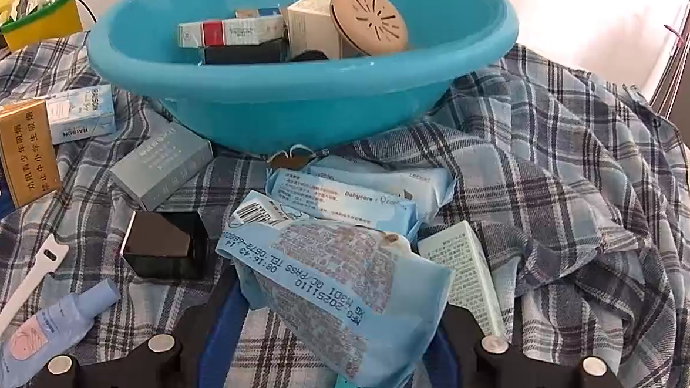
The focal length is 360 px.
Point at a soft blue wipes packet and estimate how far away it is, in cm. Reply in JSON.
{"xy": [365, 302], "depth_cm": 8.8}
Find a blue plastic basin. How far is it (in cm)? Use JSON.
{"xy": [460, 20], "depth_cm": 27.8}
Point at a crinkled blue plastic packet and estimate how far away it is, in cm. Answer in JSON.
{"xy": [430, 188], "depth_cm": 18.0}
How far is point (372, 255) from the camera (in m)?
0.096
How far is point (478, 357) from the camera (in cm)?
7.0
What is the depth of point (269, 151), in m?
0.237
